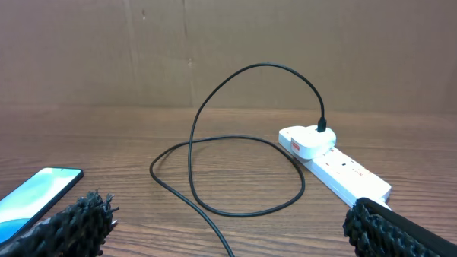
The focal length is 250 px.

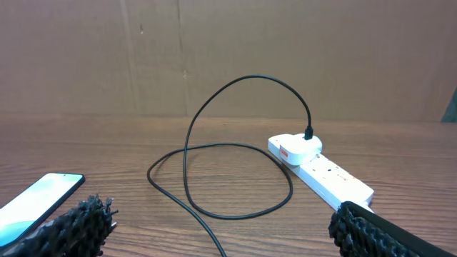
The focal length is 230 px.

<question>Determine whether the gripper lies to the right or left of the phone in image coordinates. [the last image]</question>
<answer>right</answer>
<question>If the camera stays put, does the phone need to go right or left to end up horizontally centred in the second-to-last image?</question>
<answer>right</answer>
